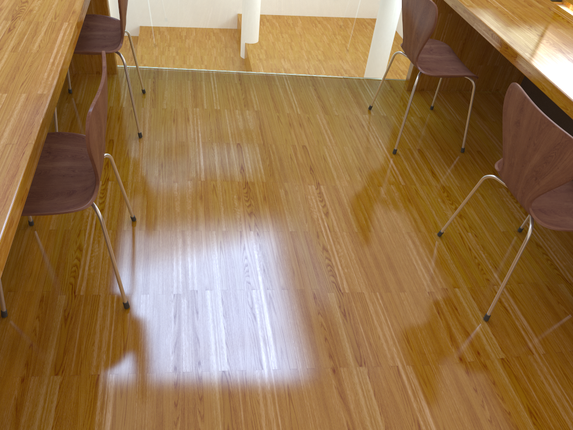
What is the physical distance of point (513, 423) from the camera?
1432 mm

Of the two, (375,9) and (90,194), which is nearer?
(90,194)

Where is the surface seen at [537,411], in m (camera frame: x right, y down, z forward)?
(0.74, 0.58, 1.47)

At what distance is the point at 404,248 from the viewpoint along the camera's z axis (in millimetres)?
1922

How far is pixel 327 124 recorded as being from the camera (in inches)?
99.9

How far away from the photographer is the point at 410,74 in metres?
2.84

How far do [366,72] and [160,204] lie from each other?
1.58m

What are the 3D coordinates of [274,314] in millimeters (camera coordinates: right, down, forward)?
(-40, 328, 1631)

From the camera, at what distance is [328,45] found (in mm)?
2792

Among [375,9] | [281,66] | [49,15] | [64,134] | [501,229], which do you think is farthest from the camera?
[281,66]

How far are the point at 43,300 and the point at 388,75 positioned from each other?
224 centimetres

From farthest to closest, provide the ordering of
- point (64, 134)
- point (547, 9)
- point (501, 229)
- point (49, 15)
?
point (547, 9) → point (501, 229) → point (49, 15) → point (64, 134)

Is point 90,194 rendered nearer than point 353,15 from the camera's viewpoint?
Yes

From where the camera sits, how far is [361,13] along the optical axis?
2689 millimetres

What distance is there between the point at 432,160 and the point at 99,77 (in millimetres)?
1793

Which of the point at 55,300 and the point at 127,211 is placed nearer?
the point at 55,300

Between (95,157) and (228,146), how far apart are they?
3.51 feet

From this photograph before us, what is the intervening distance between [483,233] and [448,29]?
126 centimetres

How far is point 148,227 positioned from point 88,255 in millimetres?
238

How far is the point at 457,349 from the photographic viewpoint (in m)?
1.60

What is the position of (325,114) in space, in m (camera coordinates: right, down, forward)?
(0.21, -0.53, 2.61)

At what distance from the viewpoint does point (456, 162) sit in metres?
2.40

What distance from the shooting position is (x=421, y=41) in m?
2.12
